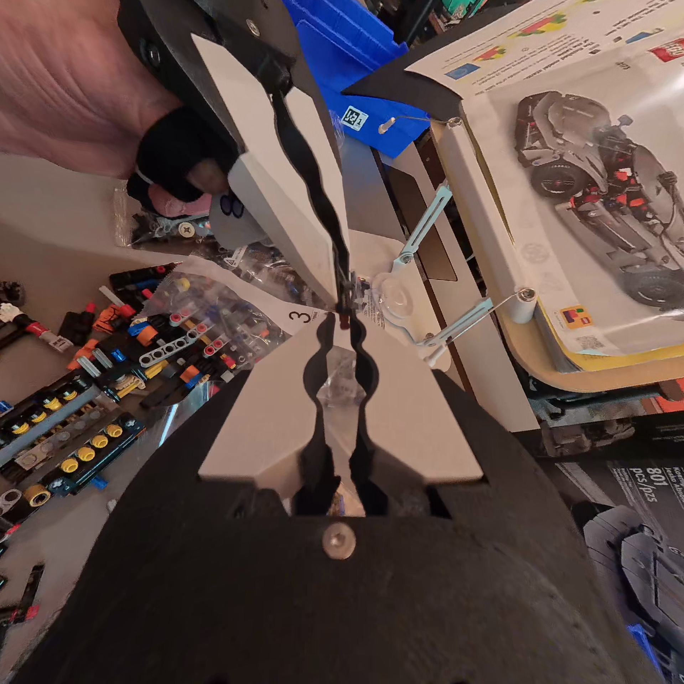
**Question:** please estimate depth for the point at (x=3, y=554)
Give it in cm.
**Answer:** 14.8

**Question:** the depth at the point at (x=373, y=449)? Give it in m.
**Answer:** 0.070

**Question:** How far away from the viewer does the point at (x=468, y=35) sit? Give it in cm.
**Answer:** 36.9

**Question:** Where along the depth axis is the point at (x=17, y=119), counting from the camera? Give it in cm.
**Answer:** 13.2

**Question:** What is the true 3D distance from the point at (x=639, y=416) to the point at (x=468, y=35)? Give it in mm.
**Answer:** 512

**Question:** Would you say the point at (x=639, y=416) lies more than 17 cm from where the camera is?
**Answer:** yes

